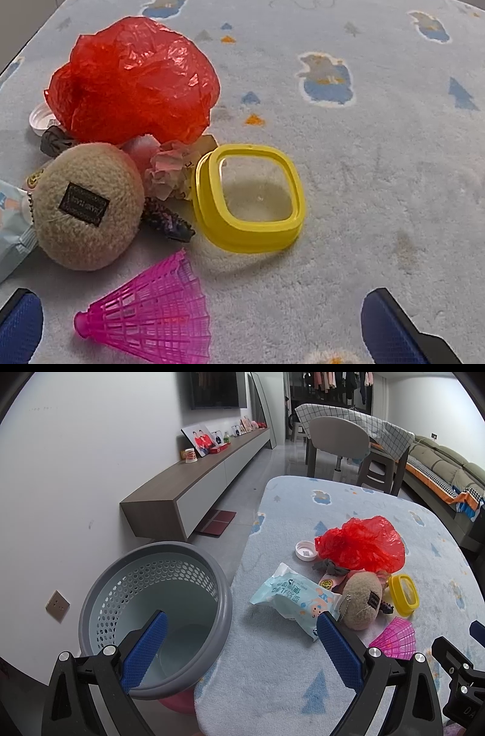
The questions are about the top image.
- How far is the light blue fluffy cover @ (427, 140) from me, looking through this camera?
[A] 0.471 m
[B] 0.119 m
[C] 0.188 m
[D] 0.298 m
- D
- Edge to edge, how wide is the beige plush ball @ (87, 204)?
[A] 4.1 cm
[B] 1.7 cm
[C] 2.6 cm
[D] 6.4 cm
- D
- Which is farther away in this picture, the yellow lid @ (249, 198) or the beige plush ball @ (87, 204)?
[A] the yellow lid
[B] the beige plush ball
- A
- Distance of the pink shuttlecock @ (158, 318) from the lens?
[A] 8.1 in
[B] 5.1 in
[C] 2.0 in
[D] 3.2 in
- A
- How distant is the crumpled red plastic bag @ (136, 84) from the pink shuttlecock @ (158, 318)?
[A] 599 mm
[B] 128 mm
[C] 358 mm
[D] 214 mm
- B
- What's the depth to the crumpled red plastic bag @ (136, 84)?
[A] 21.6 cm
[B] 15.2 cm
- A
